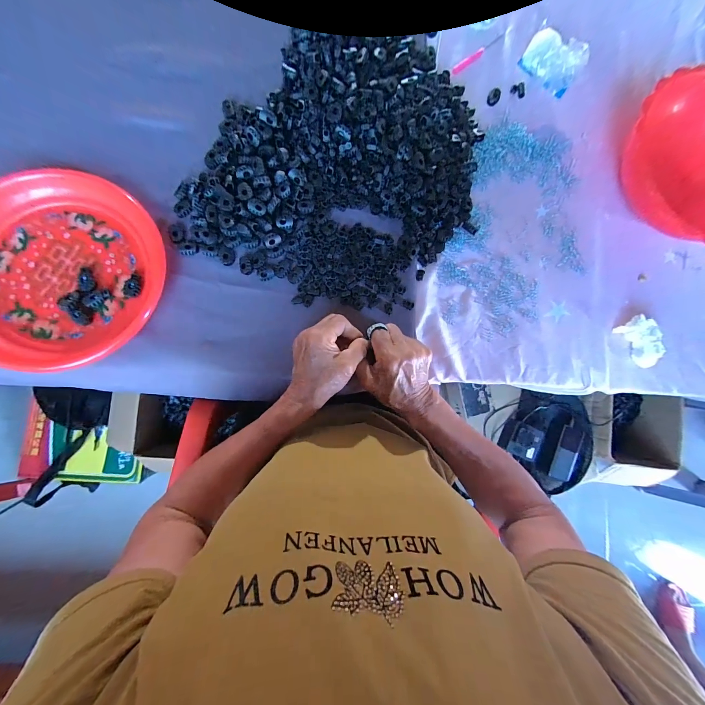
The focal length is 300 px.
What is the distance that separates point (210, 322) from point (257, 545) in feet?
0.871

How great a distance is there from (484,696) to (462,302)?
0.375 meters

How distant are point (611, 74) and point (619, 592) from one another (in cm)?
72.4

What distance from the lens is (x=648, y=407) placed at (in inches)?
33.23

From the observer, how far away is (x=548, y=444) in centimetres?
73.1

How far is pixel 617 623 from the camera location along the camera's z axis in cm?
20.4

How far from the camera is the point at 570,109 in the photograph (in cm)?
46.8

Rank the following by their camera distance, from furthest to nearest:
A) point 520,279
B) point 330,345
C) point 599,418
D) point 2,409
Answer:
point 2,409 > point 599,418 > point 520,279 > point 330,345

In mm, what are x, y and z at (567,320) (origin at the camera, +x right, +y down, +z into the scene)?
(313, -46, 436)

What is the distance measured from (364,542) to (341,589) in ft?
0.129

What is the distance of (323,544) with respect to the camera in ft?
0.649

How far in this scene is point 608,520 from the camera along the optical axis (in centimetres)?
98.7

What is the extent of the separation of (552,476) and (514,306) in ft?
1.760

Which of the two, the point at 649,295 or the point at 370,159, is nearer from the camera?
the point at 370,159

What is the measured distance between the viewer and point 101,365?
36.9cm

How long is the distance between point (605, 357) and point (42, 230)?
2.479 feet

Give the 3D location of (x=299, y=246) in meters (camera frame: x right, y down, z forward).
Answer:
(-0.068, -0.135, 0.383)

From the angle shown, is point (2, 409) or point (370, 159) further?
point (2, 409)

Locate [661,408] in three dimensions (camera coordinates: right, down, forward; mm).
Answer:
(837, 152, 810)

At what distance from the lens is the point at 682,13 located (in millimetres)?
522

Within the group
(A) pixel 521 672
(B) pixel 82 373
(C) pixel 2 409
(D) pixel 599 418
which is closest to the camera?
(A) pixel 521 672

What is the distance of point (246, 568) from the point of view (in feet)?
0.608

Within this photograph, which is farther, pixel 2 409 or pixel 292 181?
pixel 2 409
